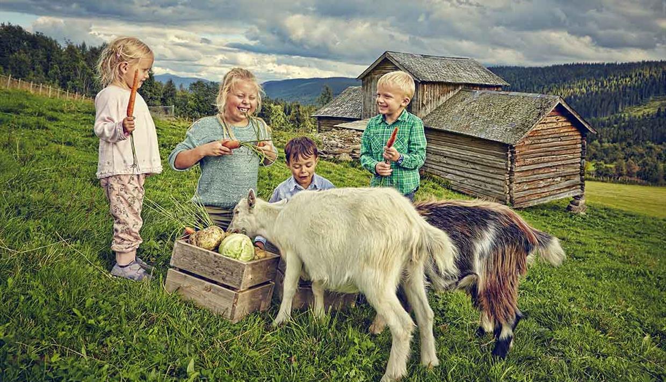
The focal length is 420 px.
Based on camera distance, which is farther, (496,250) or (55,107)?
(55,107)

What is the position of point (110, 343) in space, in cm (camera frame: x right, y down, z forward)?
(-166, 113, 316)

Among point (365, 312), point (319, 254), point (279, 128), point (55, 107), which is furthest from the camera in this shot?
point (55, 107)

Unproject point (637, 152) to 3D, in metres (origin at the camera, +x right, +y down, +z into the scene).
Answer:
(13.50, -1.69, 18.80)

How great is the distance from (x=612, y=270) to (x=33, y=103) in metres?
17.2

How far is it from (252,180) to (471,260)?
247 cm

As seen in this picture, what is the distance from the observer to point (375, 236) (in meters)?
3.10

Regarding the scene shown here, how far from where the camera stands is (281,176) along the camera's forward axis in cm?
936

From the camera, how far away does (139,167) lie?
3850mm

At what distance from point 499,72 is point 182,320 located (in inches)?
1678

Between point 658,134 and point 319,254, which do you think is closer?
point 319,254

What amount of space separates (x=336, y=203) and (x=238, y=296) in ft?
3.79

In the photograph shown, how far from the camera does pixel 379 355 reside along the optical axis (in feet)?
11.5

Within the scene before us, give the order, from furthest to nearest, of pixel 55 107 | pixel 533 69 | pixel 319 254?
pixel 533 69, pixel 55 107, pixel 319 254

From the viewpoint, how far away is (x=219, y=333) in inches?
136

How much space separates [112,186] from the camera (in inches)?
150

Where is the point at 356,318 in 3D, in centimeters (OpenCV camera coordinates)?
(23, 122, 405)

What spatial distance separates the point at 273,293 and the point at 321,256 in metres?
1.04

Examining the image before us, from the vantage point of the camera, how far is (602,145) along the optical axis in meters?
22.4

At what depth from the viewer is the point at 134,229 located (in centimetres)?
401

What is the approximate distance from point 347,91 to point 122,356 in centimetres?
2801

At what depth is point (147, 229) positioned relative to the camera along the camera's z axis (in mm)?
5125

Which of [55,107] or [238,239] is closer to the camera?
[238,239]
